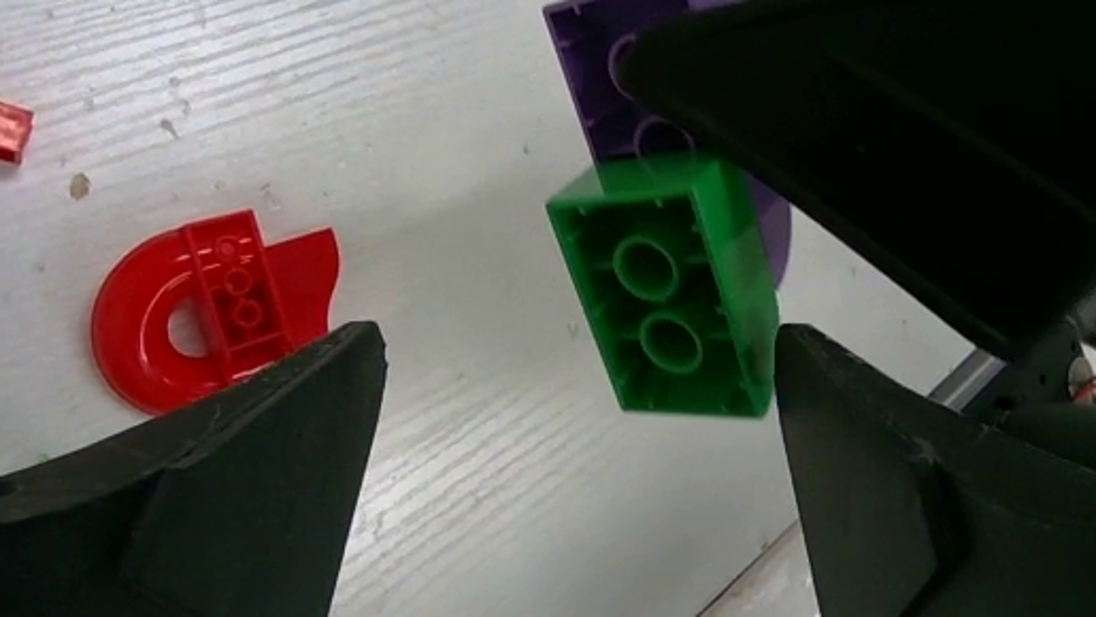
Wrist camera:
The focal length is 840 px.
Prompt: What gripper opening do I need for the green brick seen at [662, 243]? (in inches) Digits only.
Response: 1.4

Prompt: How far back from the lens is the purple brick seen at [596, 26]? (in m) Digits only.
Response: 0.154

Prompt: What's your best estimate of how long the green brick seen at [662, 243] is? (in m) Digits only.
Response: 0.050

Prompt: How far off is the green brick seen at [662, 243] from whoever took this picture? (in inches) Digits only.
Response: 5.8

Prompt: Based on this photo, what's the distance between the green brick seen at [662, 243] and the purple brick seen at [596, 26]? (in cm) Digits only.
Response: 4.2

